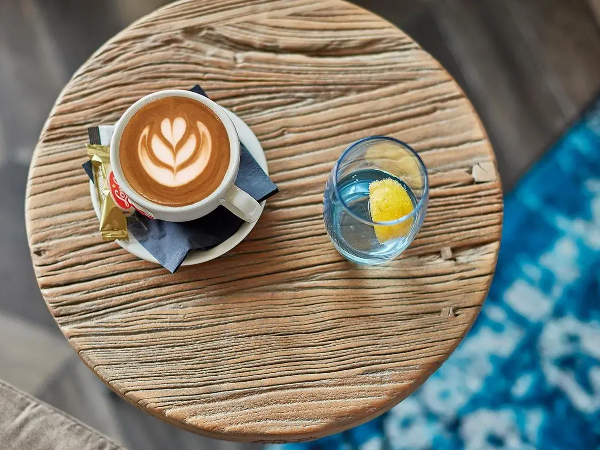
Can you tell how far the yellow lemon wedge is from the camera?
=> From the lens, the yellow lemon wedge is about 69.0 cm away.
Depth estimate for the folded paper napkin @ <198, 228>, please.
=> The depth of the folded paper napkin @ <198, 228> is 69.8 cm.
Can you tell if the white saucer is more than 90 cm away from the camera? Yes or no?
=> No.
